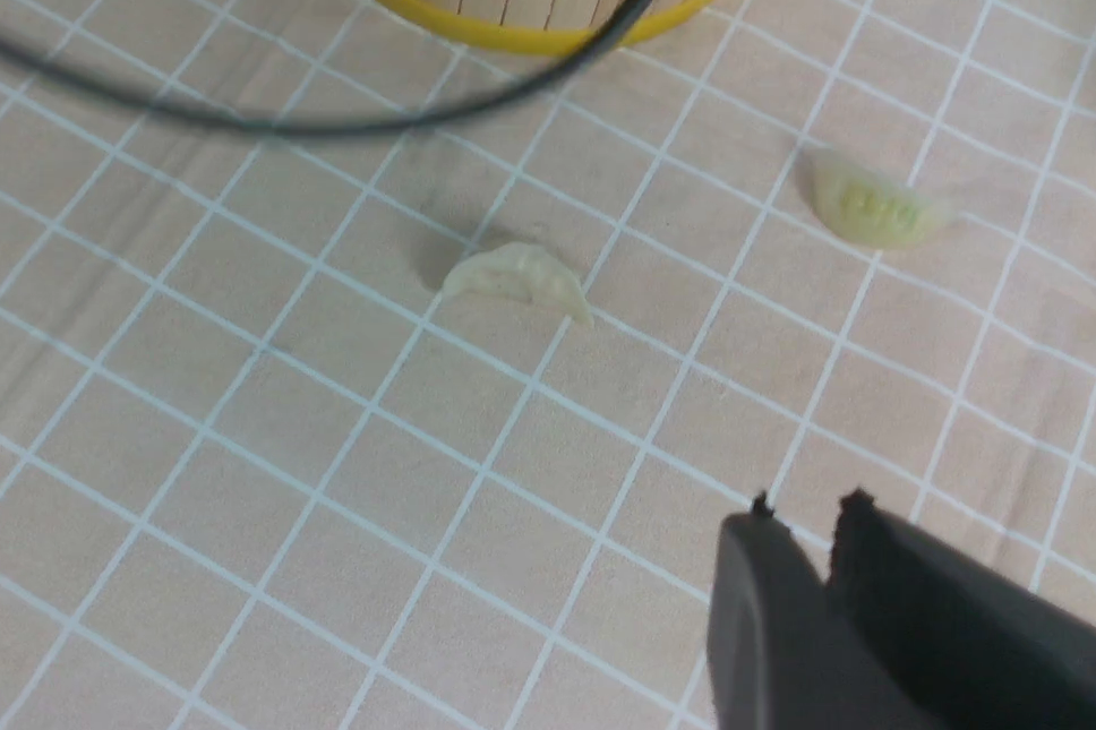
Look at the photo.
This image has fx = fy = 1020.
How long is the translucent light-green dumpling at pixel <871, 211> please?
approximately 5.3 cm

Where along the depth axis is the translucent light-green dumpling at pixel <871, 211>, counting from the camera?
approximately 40.8 cm

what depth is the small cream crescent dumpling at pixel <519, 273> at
approximately 39.2 cm

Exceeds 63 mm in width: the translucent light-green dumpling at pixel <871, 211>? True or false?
false

